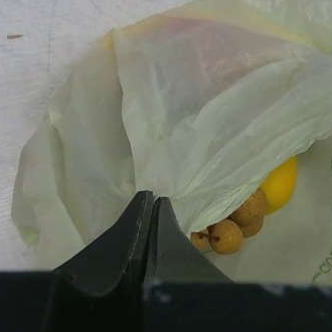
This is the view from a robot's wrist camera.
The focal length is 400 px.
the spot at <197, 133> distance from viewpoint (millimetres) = 166
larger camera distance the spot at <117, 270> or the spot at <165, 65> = spot at <165, 65>
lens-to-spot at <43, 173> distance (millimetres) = 223
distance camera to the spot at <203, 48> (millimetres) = 232
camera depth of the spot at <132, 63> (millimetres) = 231
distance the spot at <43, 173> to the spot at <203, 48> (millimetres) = 117
